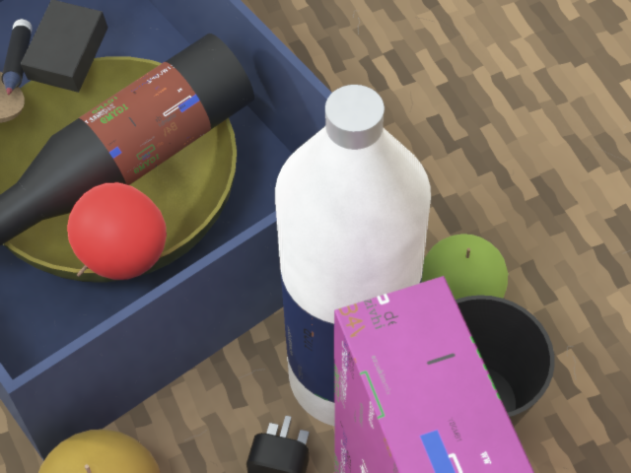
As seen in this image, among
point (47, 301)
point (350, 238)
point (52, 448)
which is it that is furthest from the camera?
point (47, 301)

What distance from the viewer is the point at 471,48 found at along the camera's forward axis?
3.491 feet

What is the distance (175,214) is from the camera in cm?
97.0

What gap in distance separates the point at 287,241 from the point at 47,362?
0.183 metres

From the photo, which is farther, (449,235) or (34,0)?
(34,0)

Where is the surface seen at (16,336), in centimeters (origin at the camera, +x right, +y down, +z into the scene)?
(-22.0, 7.4, 92.3)

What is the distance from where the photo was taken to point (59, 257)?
3.087 feet

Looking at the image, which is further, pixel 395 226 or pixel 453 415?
pixel 395 226

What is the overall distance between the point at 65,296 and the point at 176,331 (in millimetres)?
128

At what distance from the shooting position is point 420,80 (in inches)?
41.22

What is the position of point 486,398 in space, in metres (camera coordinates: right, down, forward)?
(0.080, 0.076, 0.584)

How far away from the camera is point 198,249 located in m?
0.960

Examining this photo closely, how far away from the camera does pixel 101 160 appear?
0.875 metres

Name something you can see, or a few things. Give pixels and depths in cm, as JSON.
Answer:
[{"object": "charger", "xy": [278, 451], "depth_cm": 83.6}, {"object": "marker", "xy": [16, 54], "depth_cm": 96.8}]

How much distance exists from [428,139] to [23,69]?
0.323m

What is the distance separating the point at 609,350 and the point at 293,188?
13.24 inches

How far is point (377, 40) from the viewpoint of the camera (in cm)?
107.0

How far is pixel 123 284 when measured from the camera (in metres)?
0.945
